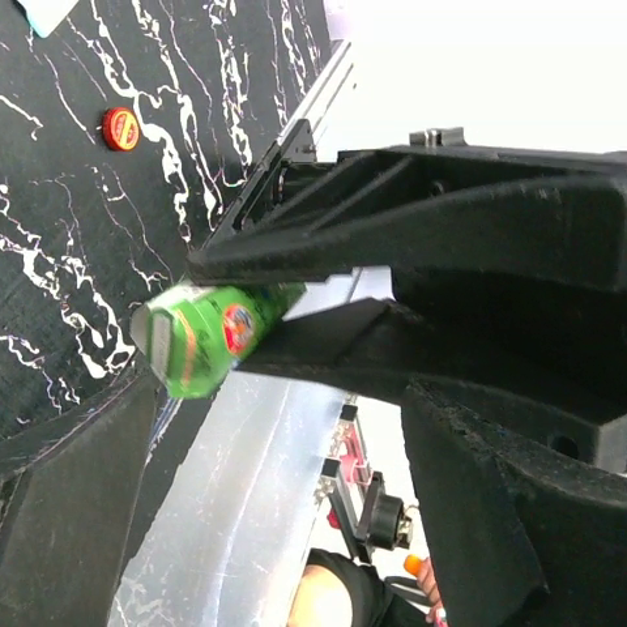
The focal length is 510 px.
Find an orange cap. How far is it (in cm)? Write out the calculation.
Pixel: (120, 127)
Opposite edges: (121, 107), (121, 149)
Span in pixels = 149 − 107 = 42 px
Actual span ≈ 2.6 cm
Depth = focal length × actual span / span in pixels = 510 × 2.6 / 42 = 31.6 cm
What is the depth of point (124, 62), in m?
0.33
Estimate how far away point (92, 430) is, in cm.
10.0
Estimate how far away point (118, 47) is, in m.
0.32
